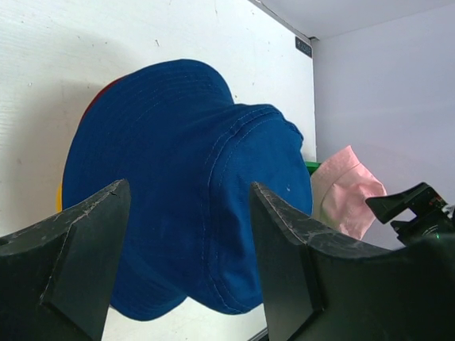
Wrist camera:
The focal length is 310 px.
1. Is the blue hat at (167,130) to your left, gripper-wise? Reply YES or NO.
YES
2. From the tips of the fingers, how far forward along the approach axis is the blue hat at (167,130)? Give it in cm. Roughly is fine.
8 centimeters
